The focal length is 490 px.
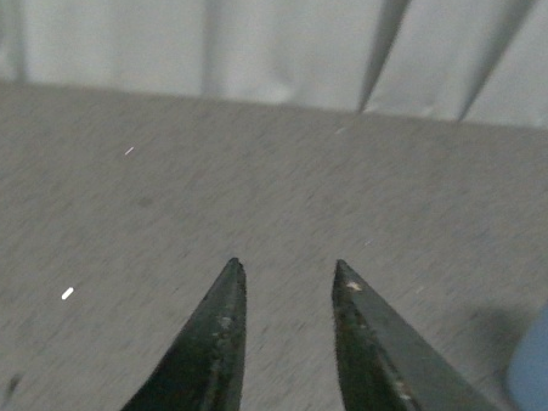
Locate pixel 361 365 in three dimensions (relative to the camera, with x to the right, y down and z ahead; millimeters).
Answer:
(14, 26, 81)

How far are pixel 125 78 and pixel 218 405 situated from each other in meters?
0.54

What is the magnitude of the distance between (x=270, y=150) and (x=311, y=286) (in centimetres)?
17.5

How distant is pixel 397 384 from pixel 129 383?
0.927 feet

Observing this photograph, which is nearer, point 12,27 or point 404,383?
point 404,383

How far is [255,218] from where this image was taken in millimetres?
438

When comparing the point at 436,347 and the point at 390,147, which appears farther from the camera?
the point at 390,147

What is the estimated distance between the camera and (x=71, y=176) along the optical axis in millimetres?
444

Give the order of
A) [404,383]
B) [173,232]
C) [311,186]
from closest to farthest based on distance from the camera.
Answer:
[404,383], [173,232], [311,186]

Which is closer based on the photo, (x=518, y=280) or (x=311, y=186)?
(x=518, y=280)

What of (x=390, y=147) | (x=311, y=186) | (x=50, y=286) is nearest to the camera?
(x=50, y=286)

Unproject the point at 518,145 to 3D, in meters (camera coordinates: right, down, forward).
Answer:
(0.285, -0.071, 0.585)

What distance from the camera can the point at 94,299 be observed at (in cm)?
35.3

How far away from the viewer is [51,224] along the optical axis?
0.40m

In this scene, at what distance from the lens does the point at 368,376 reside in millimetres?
78

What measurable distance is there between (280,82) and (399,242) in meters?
0.24

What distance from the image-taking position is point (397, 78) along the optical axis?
56.4cm

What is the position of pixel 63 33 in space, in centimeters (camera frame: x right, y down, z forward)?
(-23.2, -18.9, 51.0)

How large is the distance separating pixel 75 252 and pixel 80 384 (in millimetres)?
114

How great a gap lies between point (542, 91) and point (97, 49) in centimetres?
51.5

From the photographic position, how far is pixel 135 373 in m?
0.32

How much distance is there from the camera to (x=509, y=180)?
0.53 meters

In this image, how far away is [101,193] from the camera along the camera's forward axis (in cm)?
43.2
